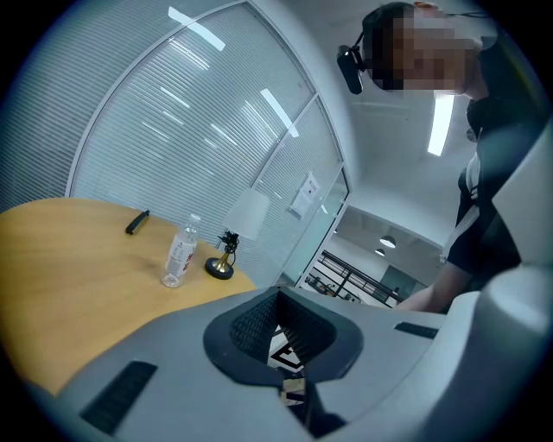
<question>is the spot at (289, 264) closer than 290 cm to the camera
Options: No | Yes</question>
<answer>Yes</answer>
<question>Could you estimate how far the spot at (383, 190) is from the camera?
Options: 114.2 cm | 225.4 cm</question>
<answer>225.4 cm</answer>
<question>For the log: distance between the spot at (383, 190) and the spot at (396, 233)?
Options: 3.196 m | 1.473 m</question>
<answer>1.473 m</answer>
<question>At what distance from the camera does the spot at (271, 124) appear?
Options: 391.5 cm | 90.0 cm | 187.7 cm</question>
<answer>90.0 cm</answer>
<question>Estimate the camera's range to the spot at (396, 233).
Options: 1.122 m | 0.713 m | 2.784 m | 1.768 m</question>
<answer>2.784 m</answer>
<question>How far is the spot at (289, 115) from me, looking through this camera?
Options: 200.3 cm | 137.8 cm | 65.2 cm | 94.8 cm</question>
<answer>94.8 cm</answer>
